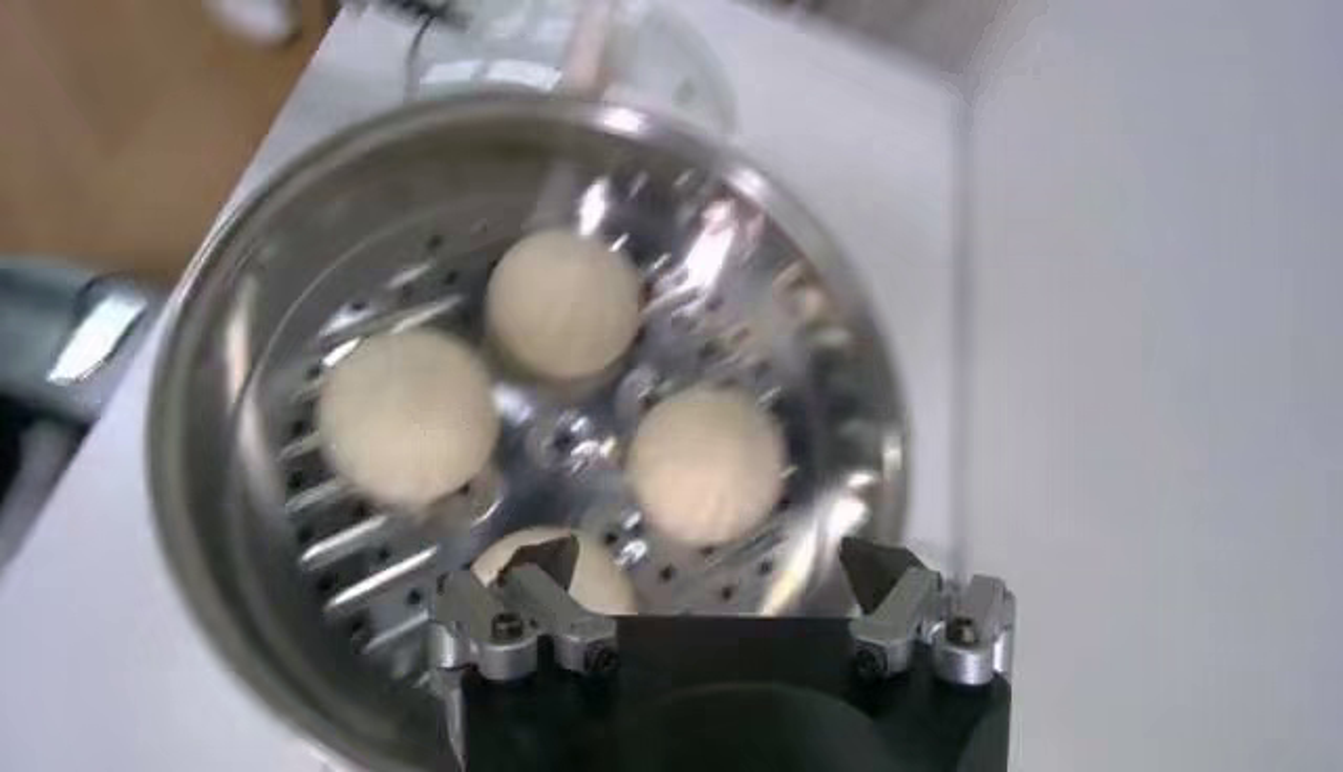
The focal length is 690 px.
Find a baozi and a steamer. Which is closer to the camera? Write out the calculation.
Baozi: at (708, 464), depth ≈ 30.5 cm
Steamer: at (210, 399), depth ≈ 26.7 cm
Comparison: 26.7 < 30.5
Closer to the camera: steamer
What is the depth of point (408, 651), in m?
0.289
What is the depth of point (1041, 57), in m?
0.637
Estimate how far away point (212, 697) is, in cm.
38.1
